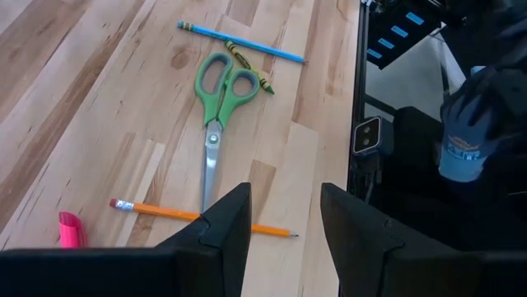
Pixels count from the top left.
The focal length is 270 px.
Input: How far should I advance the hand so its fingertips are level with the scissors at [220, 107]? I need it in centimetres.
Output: 21.2 cm
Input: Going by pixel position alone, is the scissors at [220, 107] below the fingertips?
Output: No
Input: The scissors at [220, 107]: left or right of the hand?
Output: Left
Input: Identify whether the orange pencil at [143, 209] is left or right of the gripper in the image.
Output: Left
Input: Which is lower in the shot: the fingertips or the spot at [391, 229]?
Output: The spot at [391, 229]
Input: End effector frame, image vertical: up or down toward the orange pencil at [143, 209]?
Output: Down
